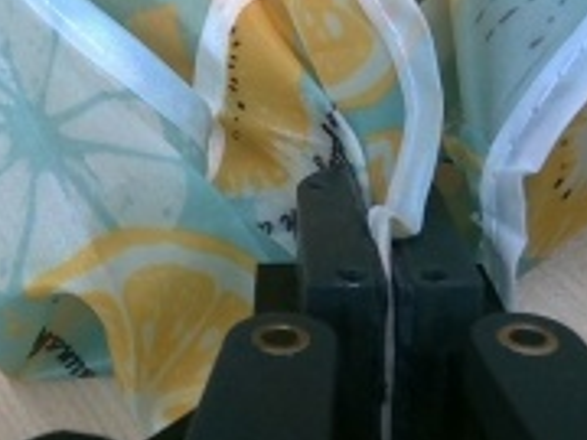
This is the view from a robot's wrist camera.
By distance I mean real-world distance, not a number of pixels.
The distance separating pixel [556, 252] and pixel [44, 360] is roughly 8.2 centimetres.
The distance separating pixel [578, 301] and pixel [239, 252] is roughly 6.2 centimetres.
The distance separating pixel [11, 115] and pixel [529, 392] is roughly 8.8 centimetres.
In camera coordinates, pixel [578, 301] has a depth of 11.9 centimetres.
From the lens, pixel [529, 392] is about 6.3 centimetres away.
